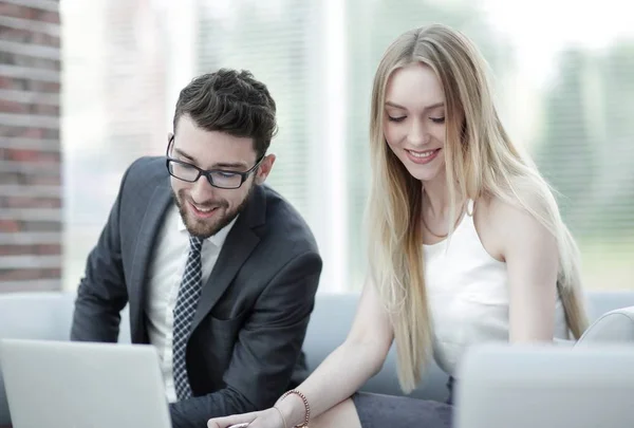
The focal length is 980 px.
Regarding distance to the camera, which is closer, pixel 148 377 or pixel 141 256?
pixel 148 377

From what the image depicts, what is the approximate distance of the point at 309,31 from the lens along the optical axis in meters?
4.96

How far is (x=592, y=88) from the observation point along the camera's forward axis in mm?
4609

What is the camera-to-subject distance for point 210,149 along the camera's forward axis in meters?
2.32

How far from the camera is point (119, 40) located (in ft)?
16.9

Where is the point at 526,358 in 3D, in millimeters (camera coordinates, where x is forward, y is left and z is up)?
(1267, -271, -187)

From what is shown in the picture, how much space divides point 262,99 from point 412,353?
0.72 m

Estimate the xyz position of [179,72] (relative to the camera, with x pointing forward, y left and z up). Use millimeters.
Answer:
(5102, 718, 737)

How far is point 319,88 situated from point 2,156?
165 cm

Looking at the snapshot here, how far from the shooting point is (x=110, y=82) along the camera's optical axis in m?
5.16

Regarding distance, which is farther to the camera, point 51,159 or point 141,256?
point 51,159

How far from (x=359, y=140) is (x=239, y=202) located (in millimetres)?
2525

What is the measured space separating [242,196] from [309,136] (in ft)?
8.47

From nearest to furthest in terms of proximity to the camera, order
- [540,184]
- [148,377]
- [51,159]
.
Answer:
[148,377]
[540,184]
[51,159]

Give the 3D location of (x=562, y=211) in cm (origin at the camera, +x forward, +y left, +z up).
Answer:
(468, -117, 1)

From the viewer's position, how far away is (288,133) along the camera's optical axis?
5.00 m

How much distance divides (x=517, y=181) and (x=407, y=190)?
0.32m

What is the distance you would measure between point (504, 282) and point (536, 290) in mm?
141

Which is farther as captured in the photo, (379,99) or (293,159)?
(293,159)

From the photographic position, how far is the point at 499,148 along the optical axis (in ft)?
7.20

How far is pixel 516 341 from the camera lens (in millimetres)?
2072

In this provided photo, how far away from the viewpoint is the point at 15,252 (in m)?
4.02

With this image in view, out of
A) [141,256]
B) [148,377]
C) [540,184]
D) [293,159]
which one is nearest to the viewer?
[148,377]
